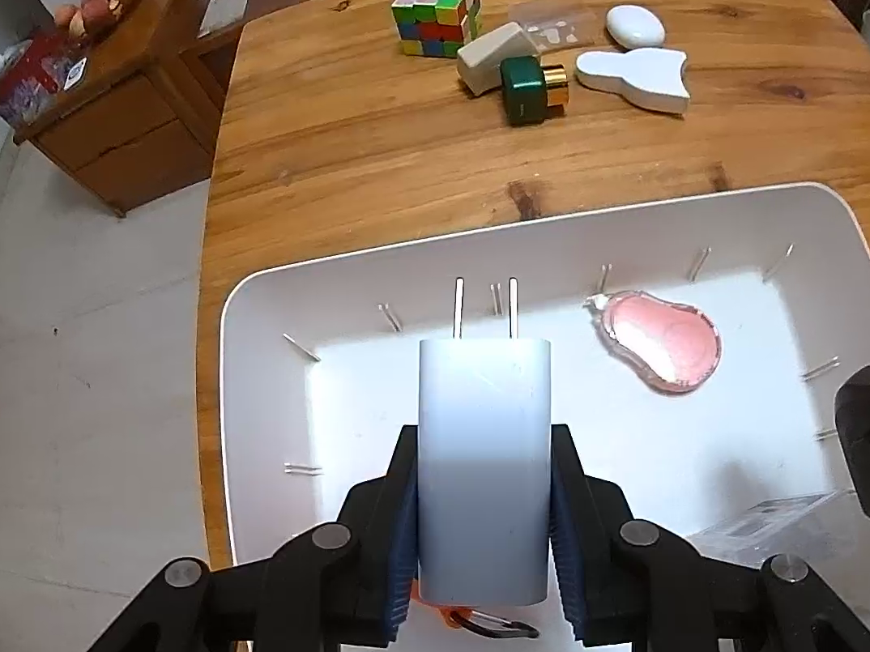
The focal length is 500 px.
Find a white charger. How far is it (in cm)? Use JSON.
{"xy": [482, 391], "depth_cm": 9.3}
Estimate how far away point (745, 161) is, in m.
0.308
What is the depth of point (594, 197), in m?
0.307
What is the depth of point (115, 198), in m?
1.118
